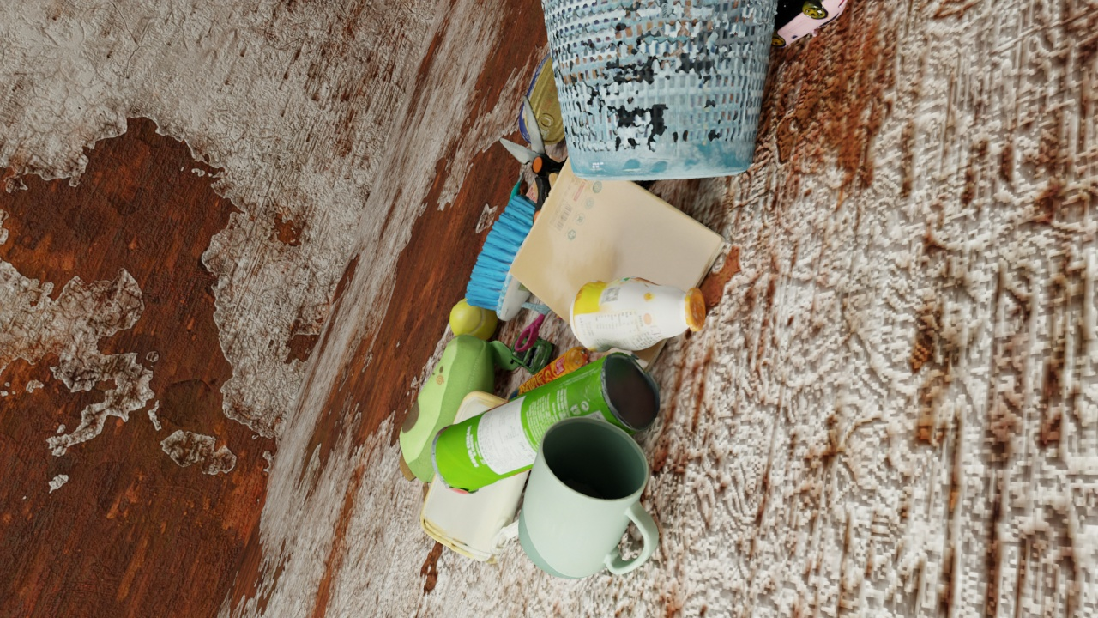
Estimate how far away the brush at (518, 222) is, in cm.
98.8
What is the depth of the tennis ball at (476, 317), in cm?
108.3
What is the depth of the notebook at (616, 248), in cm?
73.5
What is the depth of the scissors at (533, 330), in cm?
88.7
